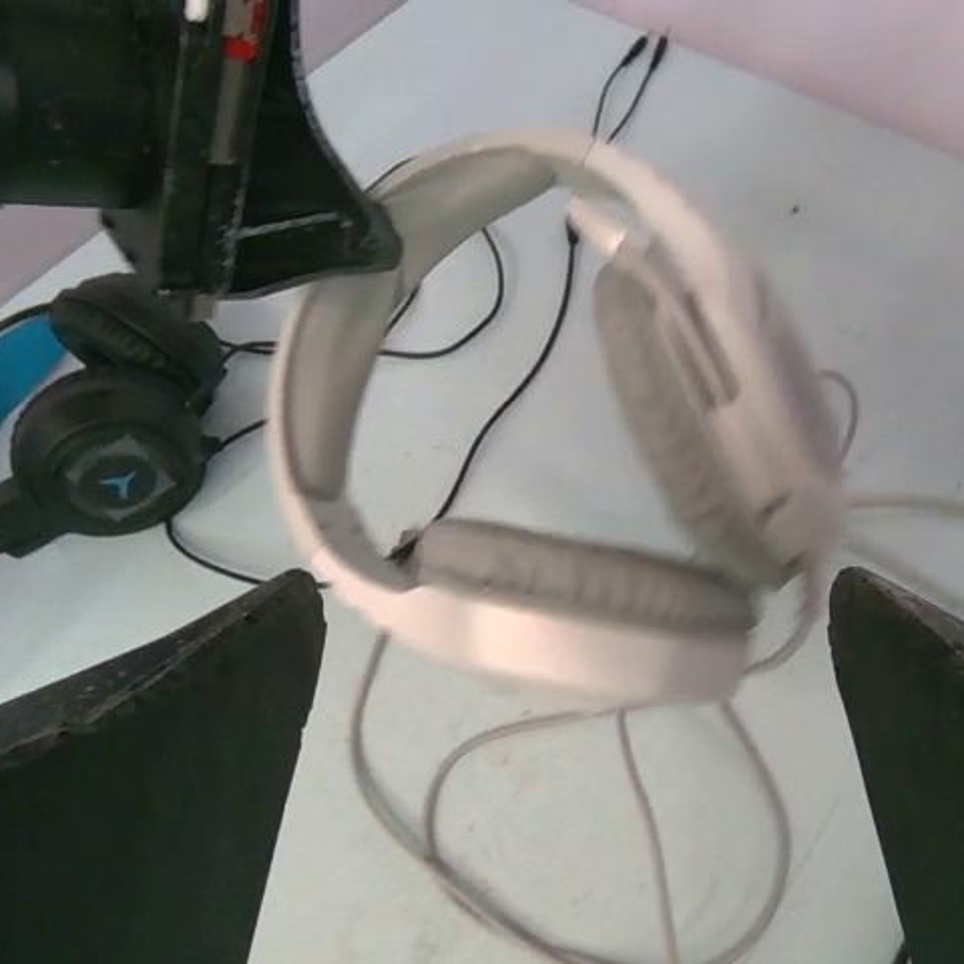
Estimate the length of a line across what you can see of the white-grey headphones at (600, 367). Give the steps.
Physical size: about 15.6 cm
Opposite edges: (412, 644), (703, 218)
Size in the image = sqrt((703 - 412)^2 + (644 - 218)^2) = 516 px
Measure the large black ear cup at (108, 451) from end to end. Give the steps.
Physical size: about 9.5 cm
Opposite edges: (70, 376), (146, 527)
Size in the image = sqrt((146 - 70)^2 + (527 - 376)^2) = 169 px
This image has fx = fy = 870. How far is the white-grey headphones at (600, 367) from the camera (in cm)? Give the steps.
Distance from the camera = focal length * physical size / size in the image = 870 * 15.6 / 516 = 26.3 cm
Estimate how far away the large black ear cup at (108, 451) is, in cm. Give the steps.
Distance from the camera = focal length * physical size / size in the image = 870 * 9.5 / 169 = 48.9 cm
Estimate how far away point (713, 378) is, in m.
0.24
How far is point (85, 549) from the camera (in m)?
0.53
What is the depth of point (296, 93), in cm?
24.4
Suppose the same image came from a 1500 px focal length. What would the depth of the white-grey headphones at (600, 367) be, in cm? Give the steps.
Distance from the camera = focal length * physical size / size in the image = 1500 * 15.6 / 516 = 45.3 cm
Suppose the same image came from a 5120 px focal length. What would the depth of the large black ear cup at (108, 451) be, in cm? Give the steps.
Distance from the camera = focal length * physical size / size in the image = 5120 * 9.5 / 169 = 287.8 cm
